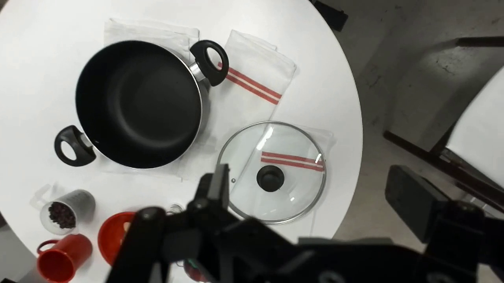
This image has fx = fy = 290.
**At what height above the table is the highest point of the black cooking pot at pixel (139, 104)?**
11.3cm

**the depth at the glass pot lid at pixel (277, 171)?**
61.1cm

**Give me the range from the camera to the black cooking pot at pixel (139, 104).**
64.2cm

